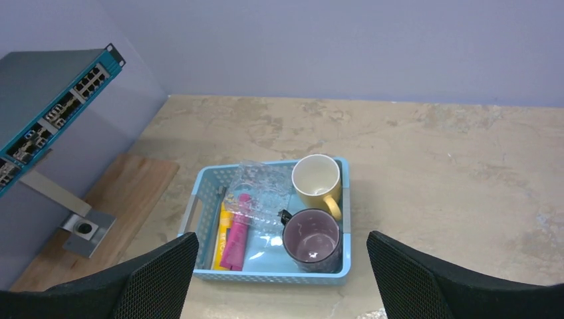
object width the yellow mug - 7.7 cm
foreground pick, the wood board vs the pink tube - The pink tube
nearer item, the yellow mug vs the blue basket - The yellow mug
